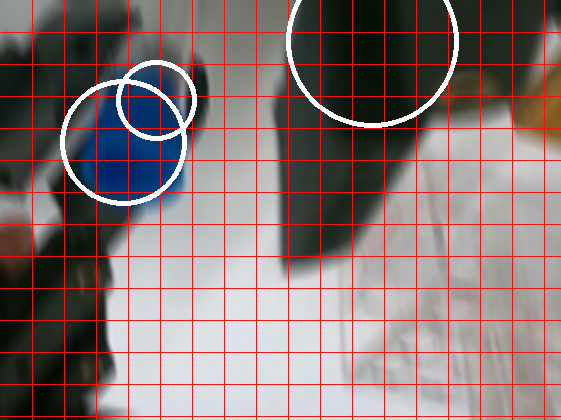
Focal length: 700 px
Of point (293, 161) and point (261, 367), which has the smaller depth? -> Point (293, 161)
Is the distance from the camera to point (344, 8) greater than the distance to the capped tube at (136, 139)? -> No
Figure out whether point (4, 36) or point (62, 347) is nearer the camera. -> Point (62, 347)
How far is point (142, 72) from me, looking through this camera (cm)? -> 12.1 centimetres
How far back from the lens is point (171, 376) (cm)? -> 46.0 centimetres
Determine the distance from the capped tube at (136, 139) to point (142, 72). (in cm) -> 1.7 centimetres
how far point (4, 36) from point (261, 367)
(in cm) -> 26.7 centimetres
